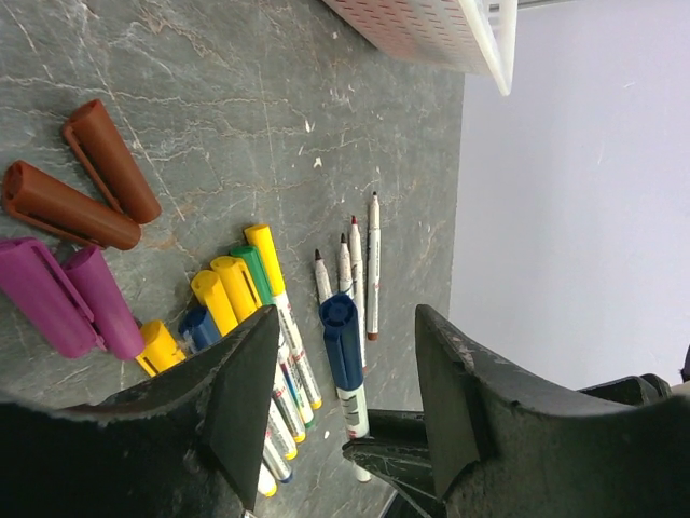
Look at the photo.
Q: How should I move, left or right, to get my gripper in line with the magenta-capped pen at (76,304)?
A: Hmm, left.
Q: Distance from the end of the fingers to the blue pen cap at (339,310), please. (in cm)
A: Estimated at 2.0 centimetres.
